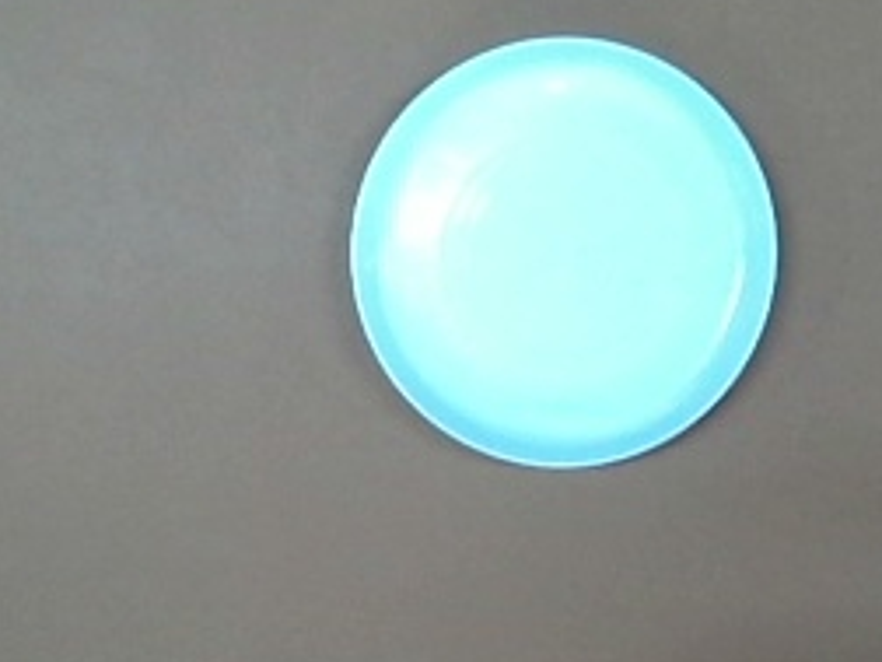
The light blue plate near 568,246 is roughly 18.6 centimeters across.
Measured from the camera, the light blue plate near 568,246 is 60.2 centimeters away.
